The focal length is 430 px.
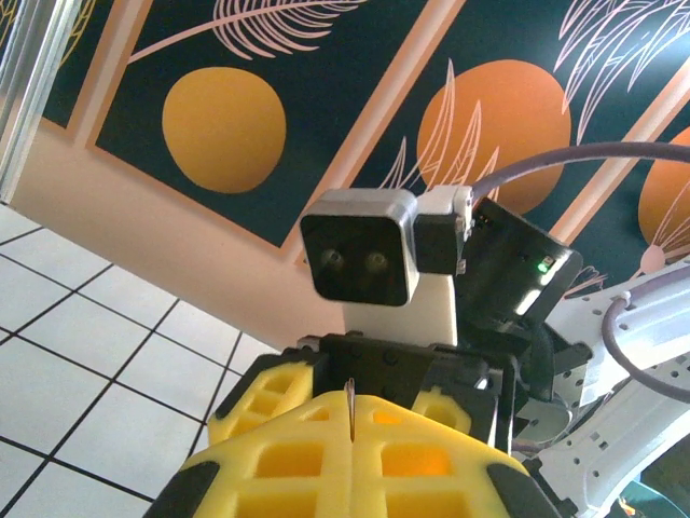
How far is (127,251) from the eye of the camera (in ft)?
2.19

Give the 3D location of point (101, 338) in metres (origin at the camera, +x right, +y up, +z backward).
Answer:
(-0.264, -0.084, -0.463)

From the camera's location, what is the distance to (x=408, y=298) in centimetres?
16.7

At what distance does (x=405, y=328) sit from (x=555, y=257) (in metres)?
0.10

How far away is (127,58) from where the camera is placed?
57.7 cm

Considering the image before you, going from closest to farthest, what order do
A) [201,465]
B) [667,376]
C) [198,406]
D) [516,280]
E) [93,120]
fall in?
[201,465] < [516,280] < [667,376] < [198,406] < [93,120]

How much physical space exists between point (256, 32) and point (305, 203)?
242 mm

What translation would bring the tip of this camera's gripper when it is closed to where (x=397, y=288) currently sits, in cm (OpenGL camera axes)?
(2.0, 2.4, -7.2)

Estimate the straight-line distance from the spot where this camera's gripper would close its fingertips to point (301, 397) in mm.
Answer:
67

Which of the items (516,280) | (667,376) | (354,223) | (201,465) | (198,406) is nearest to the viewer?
(201,465)

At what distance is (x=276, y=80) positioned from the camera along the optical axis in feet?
1.94

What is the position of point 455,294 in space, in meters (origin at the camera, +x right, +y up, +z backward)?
(0.062, -0.018, -0.235)

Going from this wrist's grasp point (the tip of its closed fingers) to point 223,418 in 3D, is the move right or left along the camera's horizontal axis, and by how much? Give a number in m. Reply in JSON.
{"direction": "left", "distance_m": 0.043}

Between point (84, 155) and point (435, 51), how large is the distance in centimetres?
52.4

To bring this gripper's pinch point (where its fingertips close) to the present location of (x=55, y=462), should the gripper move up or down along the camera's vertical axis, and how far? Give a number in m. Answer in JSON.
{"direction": "down", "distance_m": 0.123}

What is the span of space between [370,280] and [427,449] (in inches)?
3.98

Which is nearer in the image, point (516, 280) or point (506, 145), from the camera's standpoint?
point (516, 280)

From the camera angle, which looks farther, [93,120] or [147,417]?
[93,120]

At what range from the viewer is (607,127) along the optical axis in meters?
0.62

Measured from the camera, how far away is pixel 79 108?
1.961 feet

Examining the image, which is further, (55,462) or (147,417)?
(147,417)

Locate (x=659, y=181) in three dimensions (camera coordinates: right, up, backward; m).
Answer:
(0.489, 0.123, -0.653)

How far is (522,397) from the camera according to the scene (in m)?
0.25

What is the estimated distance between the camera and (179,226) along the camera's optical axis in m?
0.66

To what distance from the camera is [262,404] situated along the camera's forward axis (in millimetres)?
155

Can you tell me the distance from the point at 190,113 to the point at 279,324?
35.3 cm

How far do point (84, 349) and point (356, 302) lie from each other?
0.38 meters
